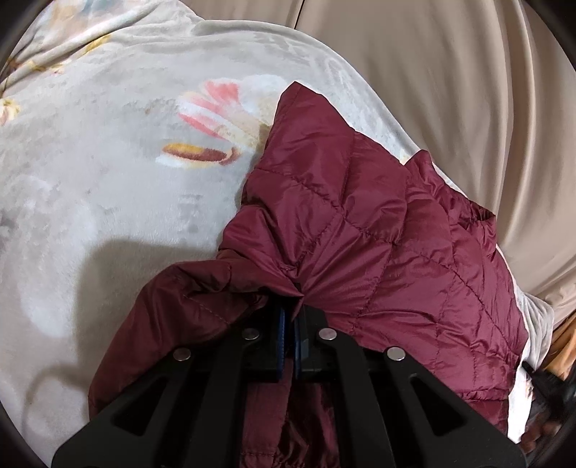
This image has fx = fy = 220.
**Of the dark red quilted puffer jacket located at column 378, row 230 and point column 220, row 77, which is a longer way from the camera?**
Point column 220, row 77 is farther.

**How far into the scene is point column 327, row 196, counting from the camera?**
I'd say 132 mm.

**Say the depth of point column 294, row 205.**
It's roughly 123 mm from the lens.

**From where the camera stands, is point column 159, row 116 or point column 308, row 345 closer?**
Point column 308, row 345 is nearer.

**I want to know how far the dark red quilted puffer jacket located at column 378, row 230 is from point column 414, row 237.**
Somewhere around 39 mm.

**Can you tell me whether point column 225, row 79 or point column 414, row 237 is closer to the camera?**
That would be point column 414, row 237.

**Measure the straight-line distance from point column 225, row 79 to point column 327, row 196.**
My estimate is 178 mm.

